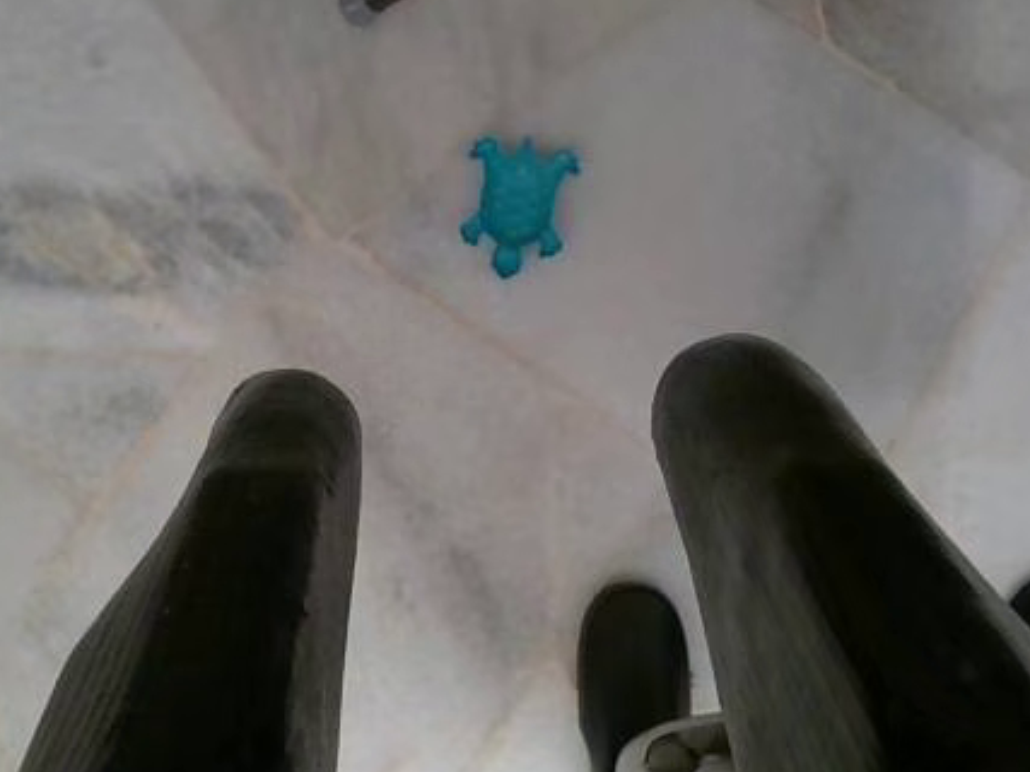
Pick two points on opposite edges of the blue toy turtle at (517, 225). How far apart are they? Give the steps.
True size ≈ 9.2 cm
Edges: (512, 277), (527, 138)
Size in pixels = √((527 − 512)² + (277 − 138)²) = 140 px
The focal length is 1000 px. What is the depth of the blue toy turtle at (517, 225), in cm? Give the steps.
Depth = focal length × true size ÷ size in pixels = 1000 × 9.2 ÷ 140 = 65.7 cm
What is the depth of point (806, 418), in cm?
8.4
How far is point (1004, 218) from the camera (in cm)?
64.2
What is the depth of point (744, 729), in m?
0.079
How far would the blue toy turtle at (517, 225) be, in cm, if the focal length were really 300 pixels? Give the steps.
Depth = focal length × true size ÷ size in pixels = 300 × 9.2 ÷ 140 = 19.7 cm
